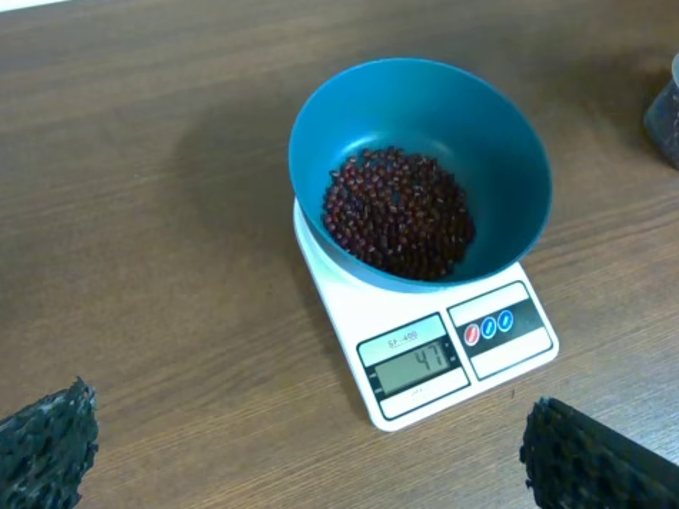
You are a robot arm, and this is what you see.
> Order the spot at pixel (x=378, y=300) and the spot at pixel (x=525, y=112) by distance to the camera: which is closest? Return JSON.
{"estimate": "spot at pixel (x=378, y=300)"}
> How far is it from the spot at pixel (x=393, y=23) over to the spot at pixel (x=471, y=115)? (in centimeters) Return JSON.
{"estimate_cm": 21.3}
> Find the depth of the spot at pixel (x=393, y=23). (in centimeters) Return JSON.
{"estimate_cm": 49.7}
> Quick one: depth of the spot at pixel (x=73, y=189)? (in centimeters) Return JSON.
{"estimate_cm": 36.9}
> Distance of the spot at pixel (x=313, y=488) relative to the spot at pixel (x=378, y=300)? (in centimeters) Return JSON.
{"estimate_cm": 13.3}
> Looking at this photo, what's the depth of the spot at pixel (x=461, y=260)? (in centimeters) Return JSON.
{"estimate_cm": 34.0}
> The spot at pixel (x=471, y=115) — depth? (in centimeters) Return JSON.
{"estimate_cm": 34.5}
